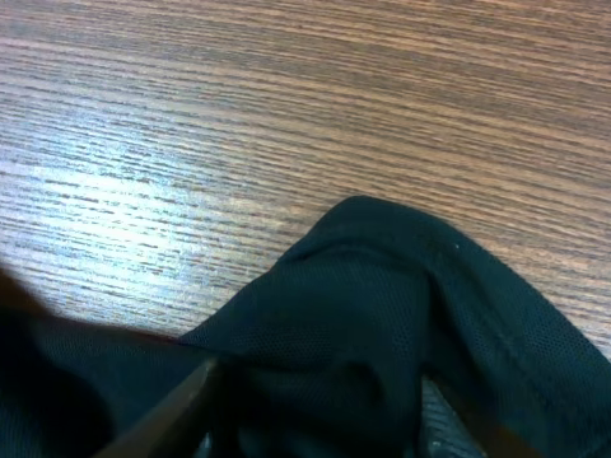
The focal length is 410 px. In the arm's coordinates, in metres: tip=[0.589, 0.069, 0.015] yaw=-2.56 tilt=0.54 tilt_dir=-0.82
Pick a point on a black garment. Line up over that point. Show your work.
Black garment: at (386, 307)
Where the gripper would land: (327, 374)
Error right in the image ≈ 0.015 m
Error up in the image ≈ 0.017 m
Image right, in the arm's axes = (cos(yaw), sin(yaw)) = (cos(-2.56), sin(-2.56)) = (-0.836, -0.549)
Image up, in the arm's axes = (-sin(yaw), cos(yaw)) = (0.549, -0.836)
Move = error right × image right + error up × image up = 0.015 × (-0.836, -0.549) + 0.017 × (0.549, -0.836) = (-0.003, -0.022) m
New position = tip + move = (0.589, 0.069) + (-0.003, -0.022) = (0.586, 0.047) m
Length of the move = √((-0.003)² + (-0.022)²) = 0.022 m
Already lined up (within 0.02 m)? 0.022 ≥ 0.02, so no
